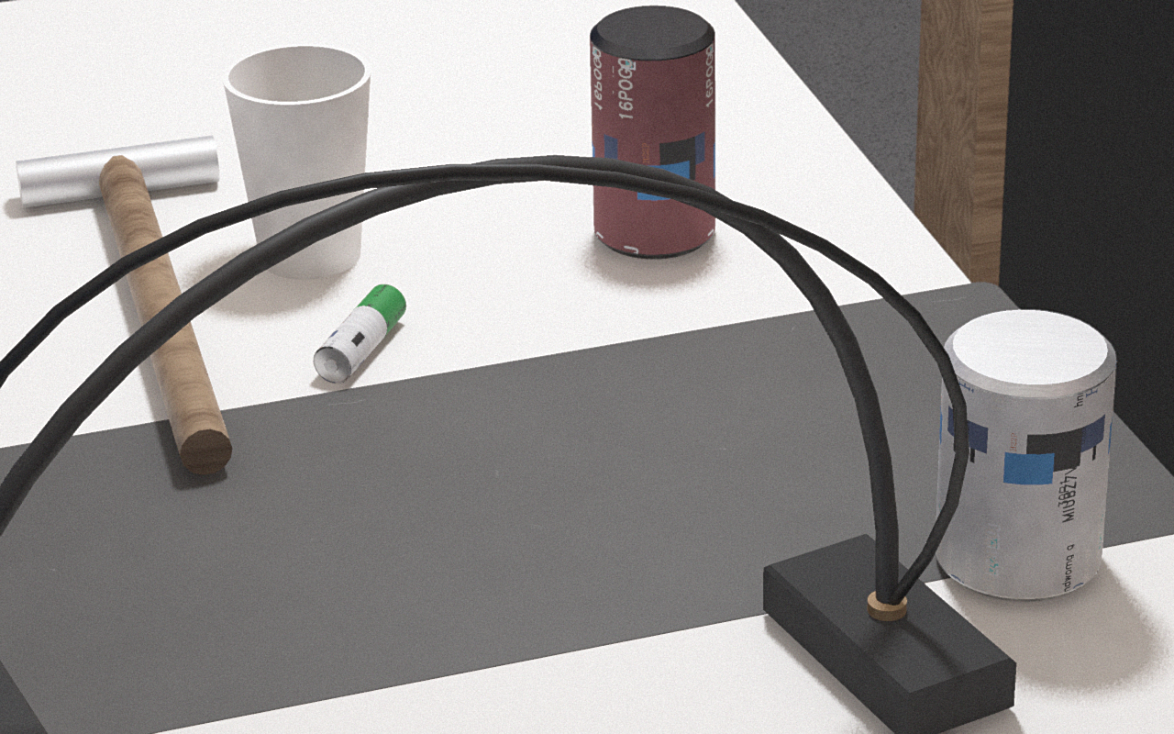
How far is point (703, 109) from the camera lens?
5.222 ft

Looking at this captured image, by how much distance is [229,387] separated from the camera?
4.973 ft

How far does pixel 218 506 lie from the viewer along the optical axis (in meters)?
1.418

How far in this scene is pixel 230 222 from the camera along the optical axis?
1021 millimetres

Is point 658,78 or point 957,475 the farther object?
point 658,78

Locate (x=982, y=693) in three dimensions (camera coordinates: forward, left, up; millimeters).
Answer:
(1252, -163, -134)

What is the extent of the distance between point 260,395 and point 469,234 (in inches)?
7.77

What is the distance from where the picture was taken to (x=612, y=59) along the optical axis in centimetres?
157.3

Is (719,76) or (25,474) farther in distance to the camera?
(719,76)

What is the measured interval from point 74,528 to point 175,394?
0.094 m

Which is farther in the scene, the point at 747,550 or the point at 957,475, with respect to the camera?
the point at 747,550

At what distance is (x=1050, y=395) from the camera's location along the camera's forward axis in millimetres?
1280

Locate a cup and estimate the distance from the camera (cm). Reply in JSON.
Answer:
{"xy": [301, 140], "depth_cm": 156.5}

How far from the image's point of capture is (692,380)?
1511 mm

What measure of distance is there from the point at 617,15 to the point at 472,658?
43.6cm

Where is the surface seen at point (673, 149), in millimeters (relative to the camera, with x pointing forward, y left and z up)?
(1591, -45, 114)

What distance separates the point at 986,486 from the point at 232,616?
33.4 centimetres

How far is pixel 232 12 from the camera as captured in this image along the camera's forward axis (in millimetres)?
1933
